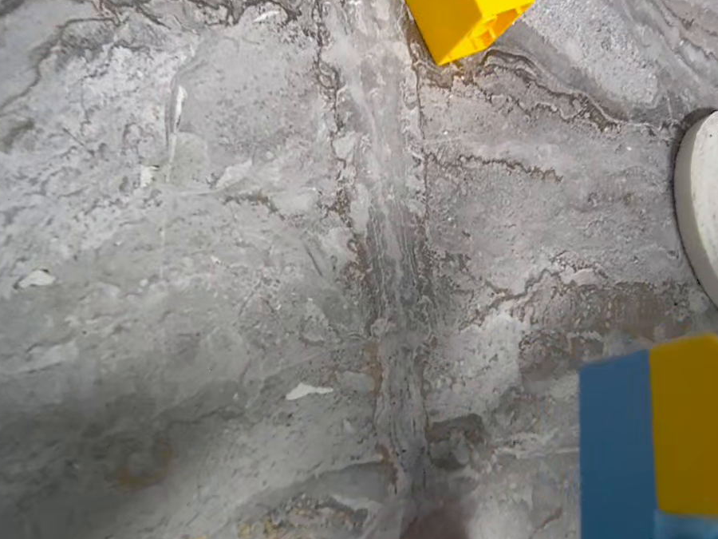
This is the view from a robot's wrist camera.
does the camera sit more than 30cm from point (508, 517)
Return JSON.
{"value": false}
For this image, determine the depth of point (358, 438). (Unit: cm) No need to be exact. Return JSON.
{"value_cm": 17}
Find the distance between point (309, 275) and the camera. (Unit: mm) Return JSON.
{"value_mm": 181}
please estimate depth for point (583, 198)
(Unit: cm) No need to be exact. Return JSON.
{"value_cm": 25}
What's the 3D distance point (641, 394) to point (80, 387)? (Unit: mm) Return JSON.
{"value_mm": 136}
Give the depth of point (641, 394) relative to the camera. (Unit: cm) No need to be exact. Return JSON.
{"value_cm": 10}
